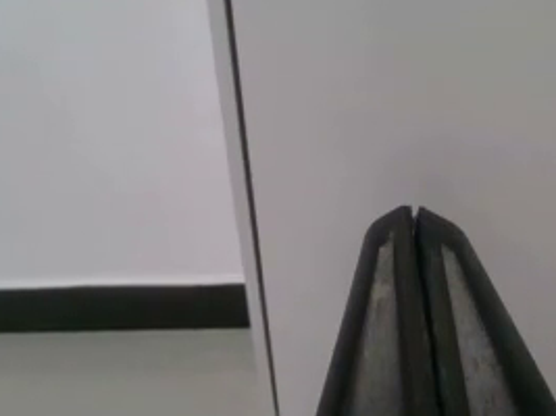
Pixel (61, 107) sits 628 millimeters from the camera.
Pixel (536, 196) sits 371 millimeters from the camera.
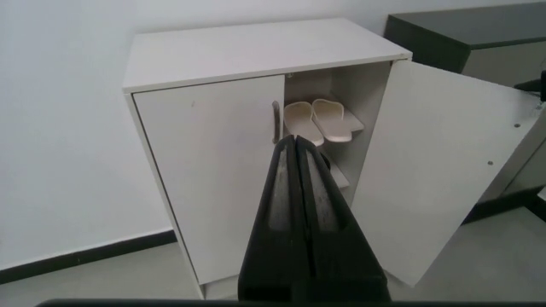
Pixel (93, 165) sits 674 millimeters from the camera.
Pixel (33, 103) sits 554 millimeters from the camera.
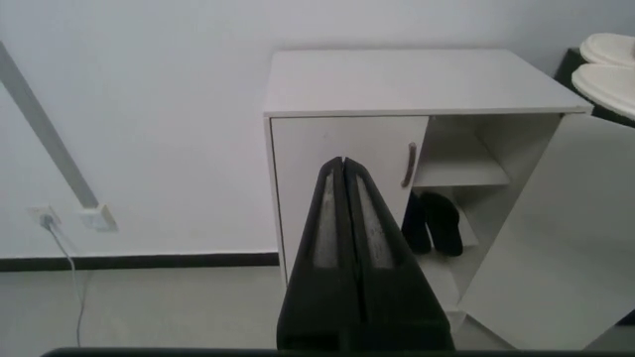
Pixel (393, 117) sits 420 millimeters from the camera.
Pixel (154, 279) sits 979 millimeters from the camera.
